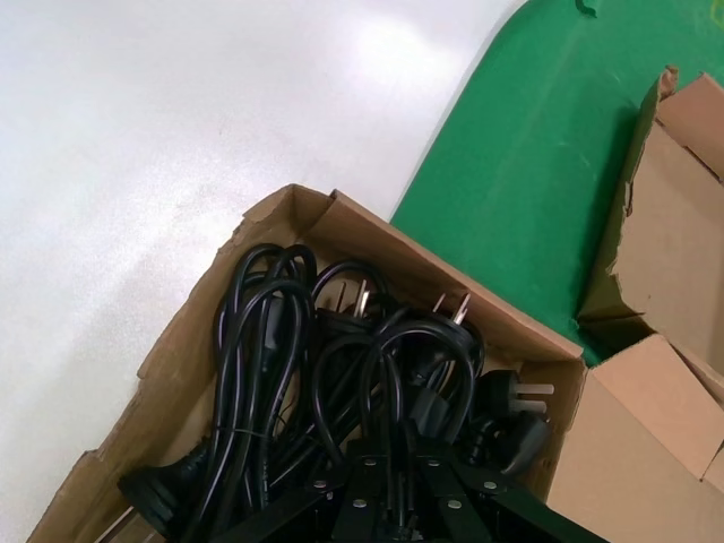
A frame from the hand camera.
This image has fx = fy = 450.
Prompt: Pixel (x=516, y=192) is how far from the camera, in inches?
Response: 13.5 in

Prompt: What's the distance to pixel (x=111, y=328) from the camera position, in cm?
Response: 23.0 cm

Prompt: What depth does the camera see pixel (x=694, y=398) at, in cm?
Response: 30.2 cm

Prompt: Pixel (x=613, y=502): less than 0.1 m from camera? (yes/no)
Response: No

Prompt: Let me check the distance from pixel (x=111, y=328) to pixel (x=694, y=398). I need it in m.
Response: 0.371 m

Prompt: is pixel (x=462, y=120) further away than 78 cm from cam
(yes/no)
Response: No

